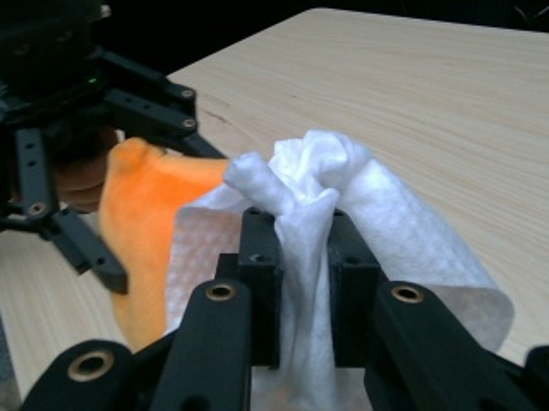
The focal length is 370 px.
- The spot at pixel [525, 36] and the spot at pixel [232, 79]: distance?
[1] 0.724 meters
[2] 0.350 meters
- 2
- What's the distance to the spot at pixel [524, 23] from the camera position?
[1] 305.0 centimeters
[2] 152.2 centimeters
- 2
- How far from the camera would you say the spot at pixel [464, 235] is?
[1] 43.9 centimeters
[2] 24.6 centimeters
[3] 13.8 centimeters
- 2
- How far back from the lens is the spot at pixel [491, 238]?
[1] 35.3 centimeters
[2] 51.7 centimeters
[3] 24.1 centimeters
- 3
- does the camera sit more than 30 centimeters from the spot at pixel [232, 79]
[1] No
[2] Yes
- 2
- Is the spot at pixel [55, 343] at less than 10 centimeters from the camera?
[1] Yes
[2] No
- 2
